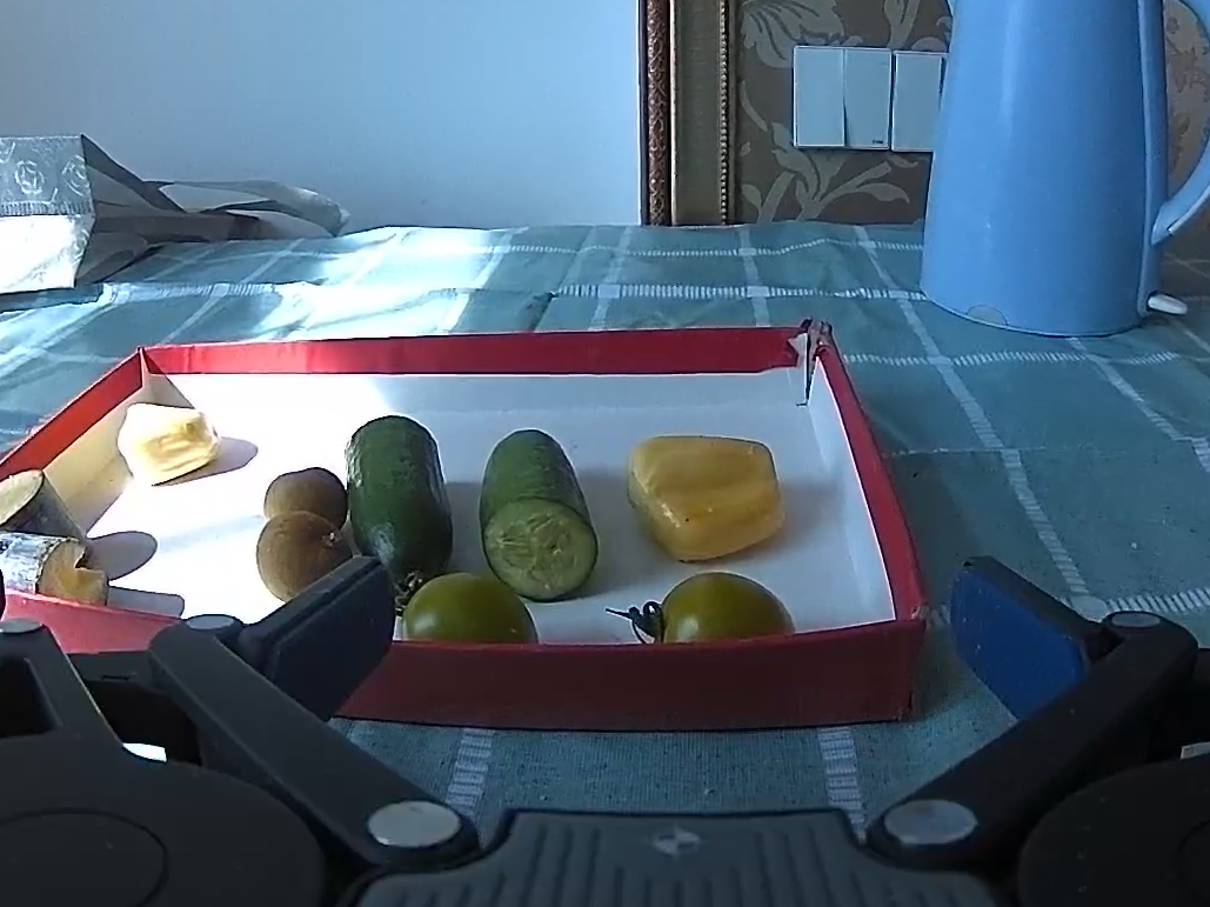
Sweeping your eyes across the image from left to right, which do you reach first, the cucumber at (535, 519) or the blue kettle? -> The cucumber
After applying np.flipud to the image, which would appear lower, the cucumber or the blue kettle? -> The blue kettle
To hold on to the blue kettle for as long as possible while panning, which way should the camera go, right or left? -> Right
With only the camera's flash lighting them and equally reflective surfaces, which should I tell someone will look dimmer, the cucumber or the blue kettle? -> The blue kettle
